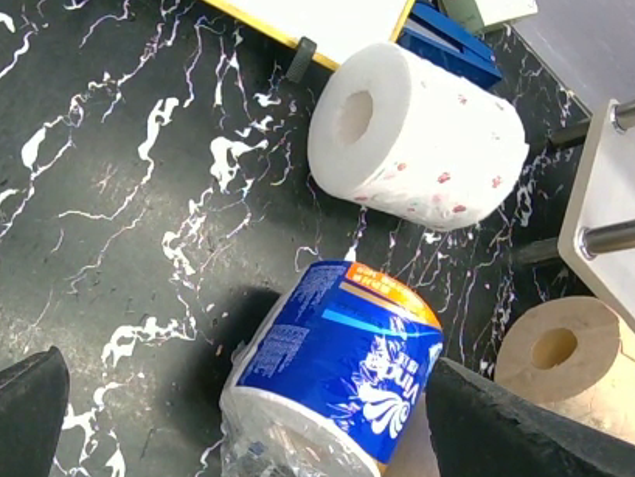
(1) If a tracker's offset is estimated x minus true x (rightward positive), and it put the estimate on the tan roll @ (573, 359) when the truth was the white roll @ (410, 142), is the offset positive or negative?
Solution: positive
(2) If this image had been mistakenly mirrored left-to-right, on which side of the tan roll @ (573, 359) would the white roll @ (410, 142) appear, left or right?
Solution: right
